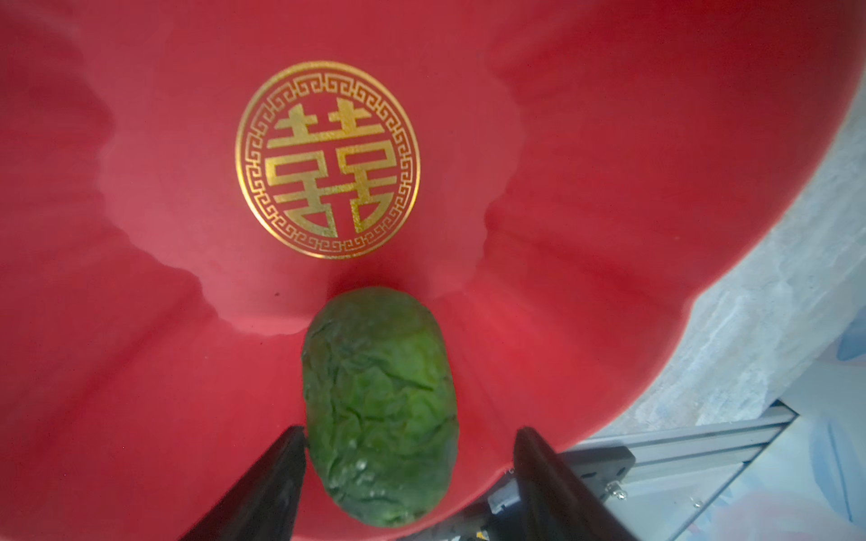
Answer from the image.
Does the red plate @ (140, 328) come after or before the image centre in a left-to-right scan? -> before
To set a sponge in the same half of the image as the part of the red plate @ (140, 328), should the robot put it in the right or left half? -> left
